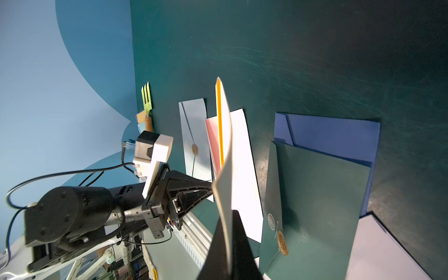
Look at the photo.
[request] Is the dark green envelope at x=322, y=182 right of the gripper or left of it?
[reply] right
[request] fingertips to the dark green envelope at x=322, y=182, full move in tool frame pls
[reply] right: 11.8 cm / down: 4.9 cm / forward: 8.3 cm
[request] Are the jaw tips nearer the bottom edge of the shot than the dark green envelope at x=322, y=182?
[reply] yes
